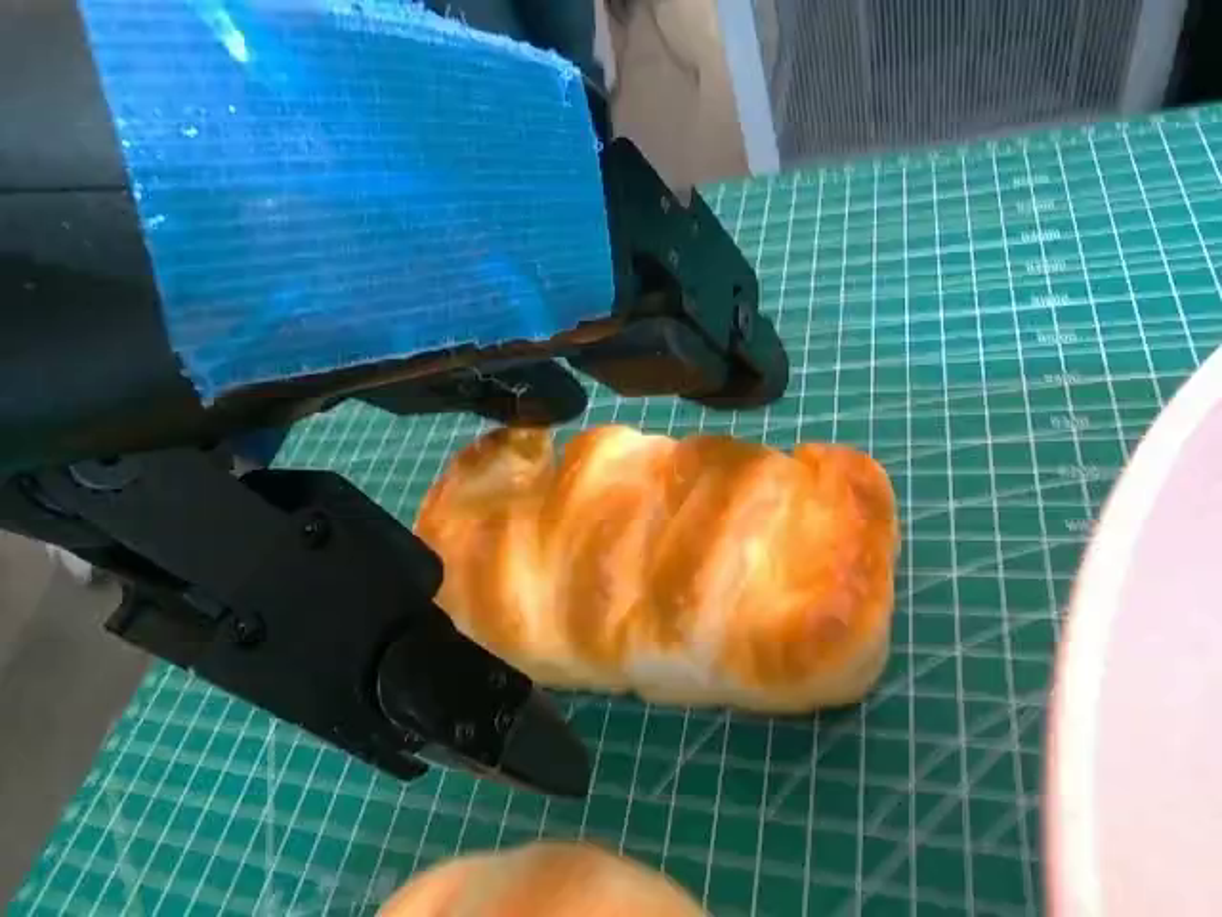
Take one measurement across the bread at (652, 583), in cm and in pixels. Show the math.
Physical size ≈ 5.8 cm
Endpoints: (642, 697), (666, 436)
Size in the image = √((666 − 642)² + (697 − 436)²) = 262 px
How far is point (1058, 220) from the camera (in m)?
0.233
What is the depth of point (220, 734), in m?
0.212
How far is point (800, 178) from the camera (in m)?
0.290
